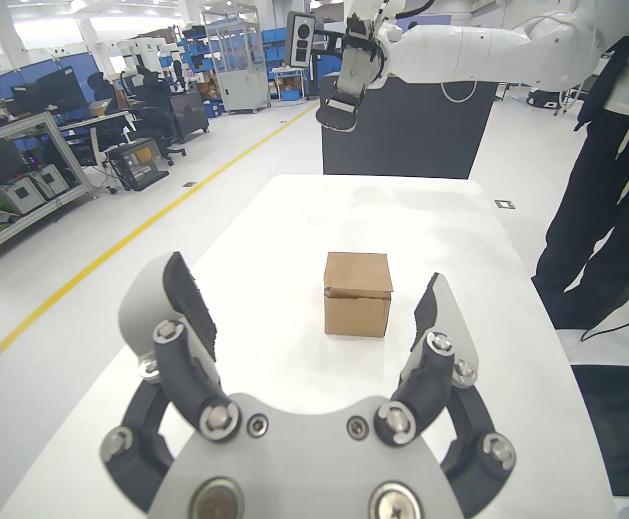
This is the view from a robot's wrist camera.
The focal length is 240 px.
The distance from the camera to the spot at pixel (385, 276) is 277mm.
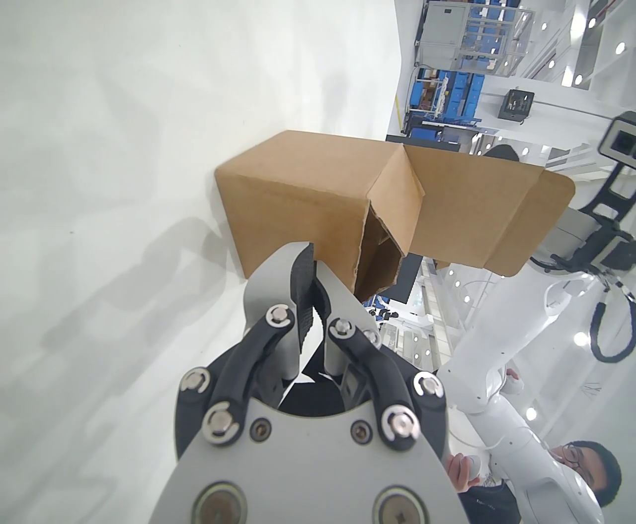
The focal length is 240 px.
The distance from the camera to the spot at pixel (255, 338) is 75mm.
